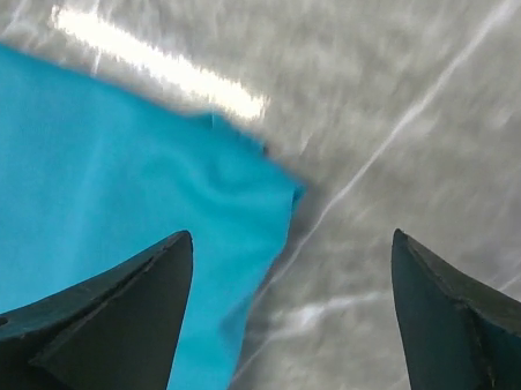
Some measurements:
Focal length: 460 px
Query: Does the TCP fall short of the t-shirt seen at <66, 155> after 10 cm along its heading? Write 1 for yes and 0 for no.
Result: 0
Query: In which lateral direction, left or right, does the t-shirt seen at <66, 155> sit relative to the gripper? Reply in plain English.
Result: Confirmed: left.
